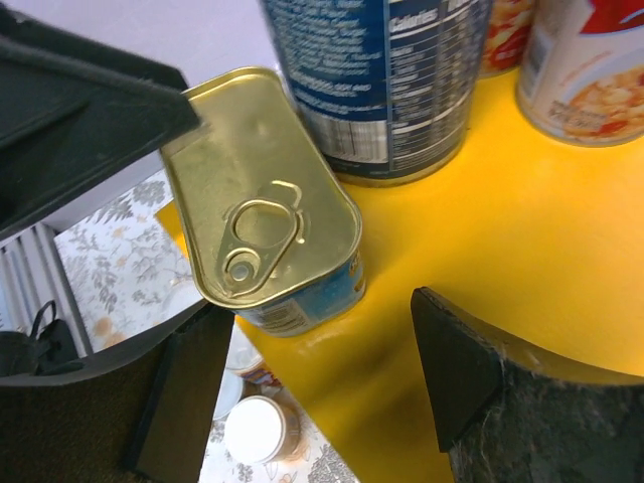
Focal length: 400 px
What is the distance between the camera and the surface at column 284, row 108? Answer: 14.7 cm
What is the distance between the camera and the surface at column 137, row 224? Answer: 64.8 cm
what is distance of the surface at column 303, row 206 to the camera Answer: 12.3 cm
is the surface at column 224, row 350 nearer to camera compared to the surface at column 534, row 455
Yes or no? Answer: No
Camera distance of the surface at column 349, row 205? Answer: 12.1 cm
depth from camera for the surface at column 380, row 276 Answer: 16.5 cm
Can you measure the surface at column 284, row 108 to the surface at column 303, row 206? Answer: 4.7 cm
